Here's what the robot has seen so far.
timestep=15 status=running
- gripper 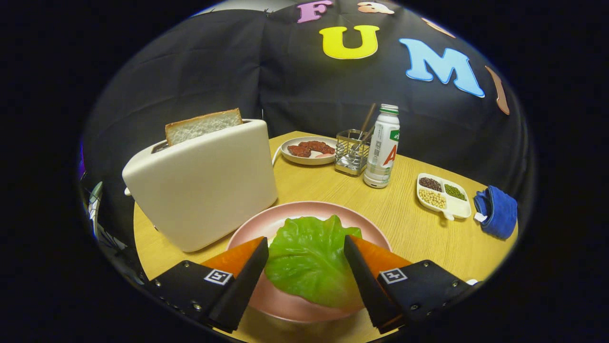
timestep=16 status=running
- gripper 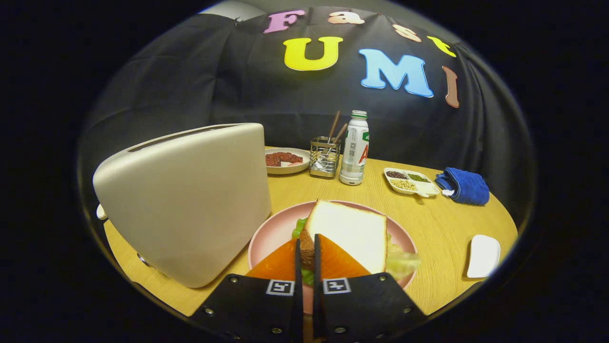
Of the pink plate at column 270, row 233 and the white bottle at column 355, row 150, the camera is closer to the pink plate.
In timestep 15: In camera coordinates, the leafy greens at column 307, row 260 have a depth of 13.2 centimeters.
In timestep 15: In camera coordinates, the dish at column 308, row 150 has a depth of 48.3 centimeters.
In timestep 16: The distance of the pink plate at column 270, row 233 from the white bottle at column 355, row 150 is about 26.9 centimeters.
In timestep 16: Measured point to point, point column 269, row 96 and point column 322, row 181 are 58.8 centimeters apart.
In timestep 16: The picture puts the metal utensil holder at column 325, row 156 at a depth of 40.5 centimeters.
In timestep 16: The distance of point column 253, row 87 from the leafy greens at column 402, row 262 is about 93.6 centimeters.
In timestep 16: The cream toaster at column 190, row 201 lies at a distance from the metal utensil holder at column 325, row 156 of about 34.8 centimeters.
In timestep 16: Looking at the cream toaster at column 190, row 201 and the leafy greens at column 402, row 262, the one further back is the leafy greens.
